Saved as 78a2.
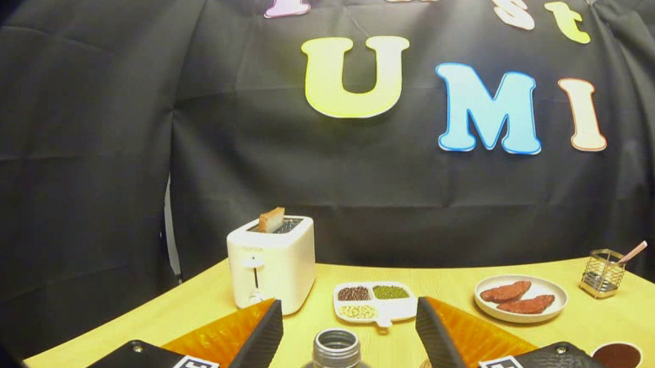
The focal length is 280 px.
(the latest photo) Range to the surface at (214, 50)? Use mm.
approx. 800mm
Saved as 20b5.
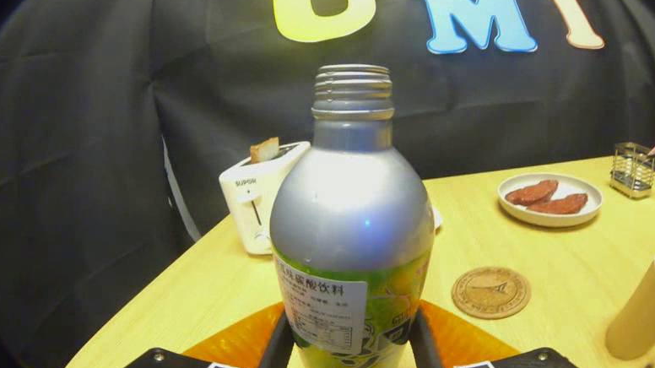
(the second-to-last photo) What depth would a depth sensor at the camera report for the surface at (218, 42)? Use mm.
approx. 799mm
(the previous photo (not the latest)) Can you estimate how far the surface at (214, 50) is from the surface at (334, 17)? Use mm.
approx. 422mm
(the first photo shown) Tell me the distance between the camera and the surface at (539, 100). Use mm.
approx. 625mm
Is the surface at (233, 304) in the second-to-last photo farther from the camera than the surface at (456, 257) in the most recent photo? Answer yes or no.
yes
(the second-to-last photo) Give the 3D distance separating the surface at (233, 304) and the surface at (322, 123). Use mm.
approx. 552mm
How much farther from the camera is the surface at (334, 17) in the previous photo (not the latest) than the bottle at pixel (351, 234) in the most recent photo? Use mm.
657mm
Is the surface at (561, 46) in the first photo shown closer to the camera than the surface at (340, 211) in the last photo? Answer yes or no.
no
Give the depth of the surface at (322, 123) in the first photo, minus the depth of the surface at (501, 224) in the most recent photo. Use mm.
373mm
